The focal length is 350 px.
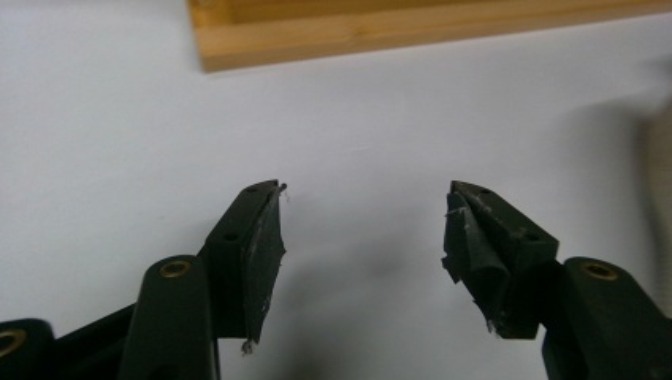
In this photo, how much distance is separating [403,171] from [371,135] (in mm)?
23

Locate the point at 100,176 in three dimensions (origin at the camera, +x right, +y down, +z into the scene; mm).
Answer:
(-88, -5, 128)

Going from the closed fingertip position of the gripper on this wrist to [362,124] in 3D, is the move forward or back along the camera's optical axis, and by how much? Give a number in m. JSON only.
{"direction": "forward", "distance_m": 0.046}

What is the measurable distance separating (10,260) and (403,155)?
146mm

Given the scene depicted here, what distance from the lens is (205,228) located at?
123 millimetres

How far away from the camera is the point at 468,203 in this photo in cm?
9.3

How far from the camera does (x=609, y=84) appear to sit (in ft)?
0.67

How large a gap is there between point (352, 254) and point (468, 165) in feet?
0.23

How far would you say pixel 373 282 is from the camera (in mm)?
122

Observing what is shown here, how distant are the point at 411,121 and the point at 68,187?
0.469 feet

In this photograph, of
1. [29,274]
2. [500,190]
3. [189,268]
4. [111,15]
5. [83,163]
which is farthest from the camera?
[111,15]

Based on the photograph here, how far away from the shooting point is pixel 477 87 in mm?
184

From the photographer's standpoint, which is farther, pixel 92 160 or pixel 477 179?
pixel 477 179

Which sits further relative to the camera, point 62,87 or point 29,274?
point 62,87

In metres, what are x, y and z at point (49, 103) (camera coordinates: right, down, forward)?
(-0.118, -0.036, 0.141)

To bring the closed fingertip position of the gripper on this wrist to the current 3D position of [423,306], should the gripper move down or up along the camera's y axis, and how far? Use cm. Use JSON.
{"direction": "down", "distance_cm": 3.3}

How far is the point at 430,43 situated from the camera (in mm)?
196

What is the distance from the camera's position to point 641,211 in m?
0.16

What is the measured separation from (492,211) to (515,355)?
6.4cm

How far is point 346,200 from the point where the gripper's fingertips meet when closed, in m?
0.03

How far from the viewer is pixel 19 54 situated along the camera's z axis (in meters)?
0.15

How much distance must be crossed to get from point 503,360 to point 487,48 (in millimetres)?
171

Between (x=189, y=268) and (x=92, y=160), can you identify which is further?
(x=92, y=160)

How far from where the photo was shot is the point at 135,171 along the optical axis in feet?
0.43

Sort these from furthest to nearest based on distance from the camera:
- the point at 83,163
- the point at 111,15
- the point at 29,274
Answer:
the point at 111,15 > the point at 83,163 > the point at 29,274

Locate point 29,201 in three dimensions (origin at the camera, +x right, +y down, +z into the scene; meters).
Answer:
(-0.107, 0.004, 0.119)

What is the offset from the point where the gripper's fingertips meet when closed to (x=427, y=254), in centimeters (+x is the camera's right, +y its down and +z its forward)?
(2.5, 1.7, 1.7)
